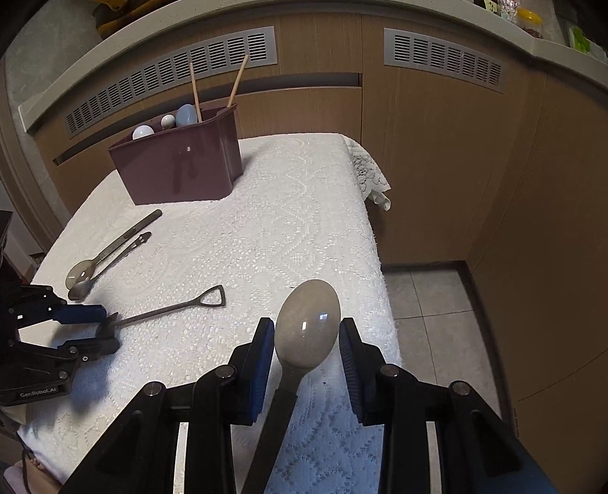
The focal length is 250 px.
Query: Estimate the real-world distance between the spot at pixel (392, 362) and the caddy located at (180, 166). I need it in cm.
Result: 30.2 centimeters
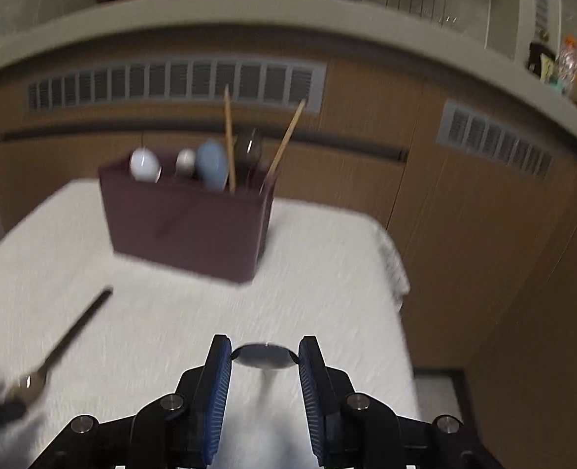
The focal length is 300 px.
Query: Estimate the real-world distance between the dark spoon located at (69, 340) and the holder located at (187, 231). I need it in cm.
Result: 15.7 centimeters
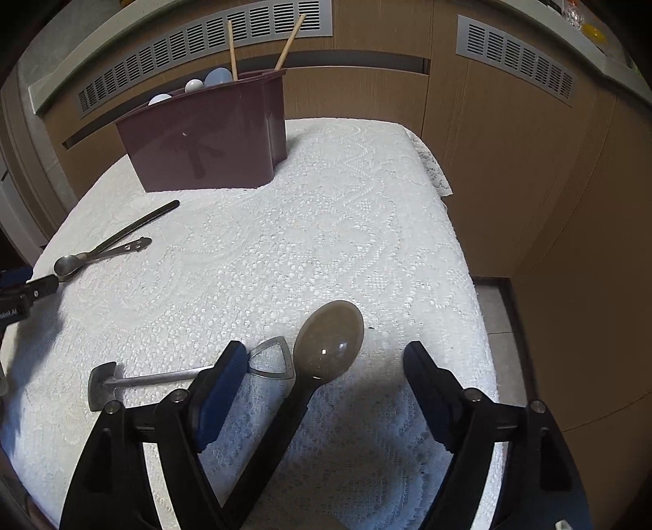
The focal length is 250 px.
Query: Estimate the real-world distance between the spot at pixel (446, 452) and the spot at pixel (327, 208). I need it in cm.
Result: 18.6 centimeters
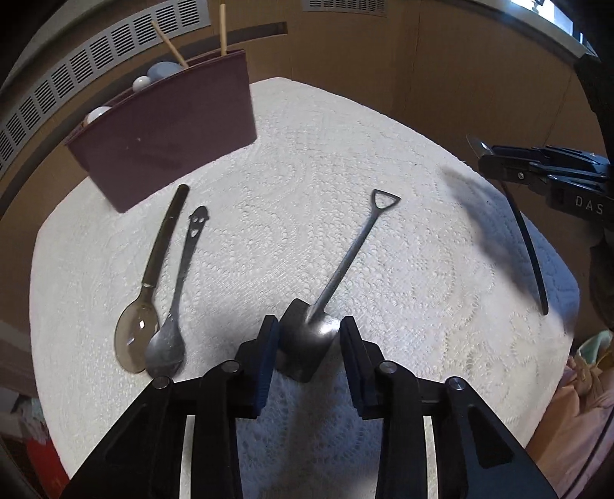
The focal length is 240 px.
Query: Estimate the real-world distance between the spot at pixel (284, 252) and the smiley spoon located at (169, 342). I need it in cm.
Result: 10.1 centimeters
